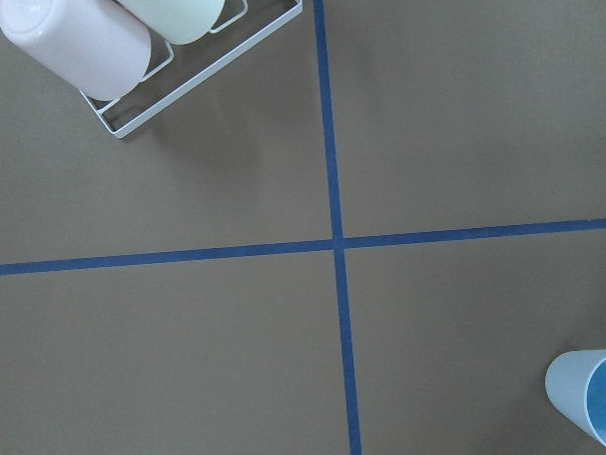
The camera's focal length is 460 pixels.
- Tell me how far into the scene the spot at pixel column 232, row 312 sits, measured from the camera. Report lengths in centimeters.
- 43.2 cm
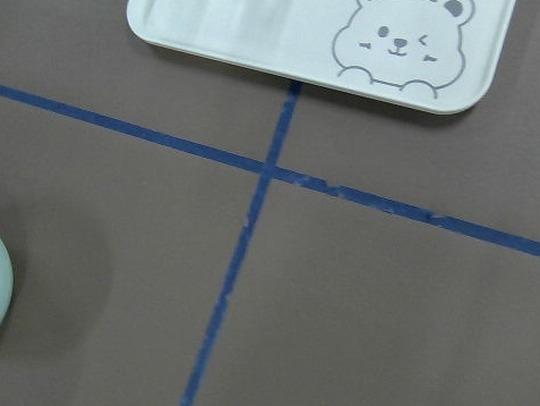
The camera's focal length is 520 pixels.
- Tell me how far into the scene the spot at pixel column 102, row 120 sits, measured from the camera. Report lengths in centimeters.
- 45.9 cm
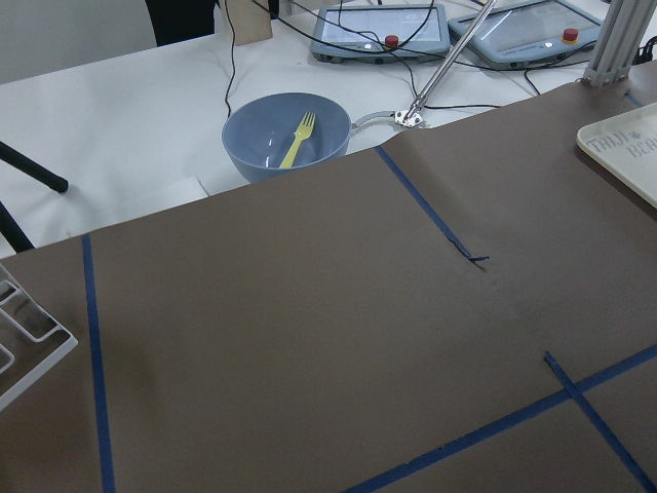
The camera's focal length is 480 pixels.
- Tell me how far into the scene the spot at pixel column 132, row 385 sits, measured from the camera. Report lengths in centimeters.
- 43.5 cm
